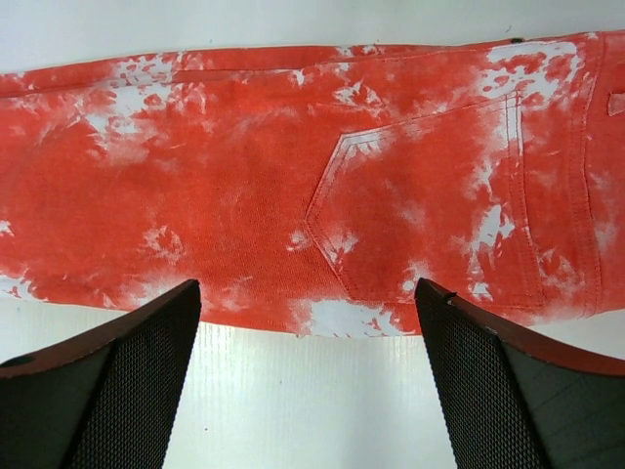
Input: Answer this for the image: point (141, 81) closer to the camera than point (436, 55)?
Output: no
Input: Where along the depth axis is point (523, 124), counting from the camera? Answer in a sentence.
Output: It's roughly 26.5 centimetres from the lens.
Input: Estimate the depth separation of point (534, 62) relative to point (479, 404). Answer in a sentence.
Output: That's about 15.3 centimetres.
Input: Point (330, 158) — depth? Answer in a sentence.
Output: The depth is 28.8 centimetres.
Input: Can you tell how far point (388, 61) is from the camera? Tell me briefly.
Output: 26.3 centimetres, roughly.
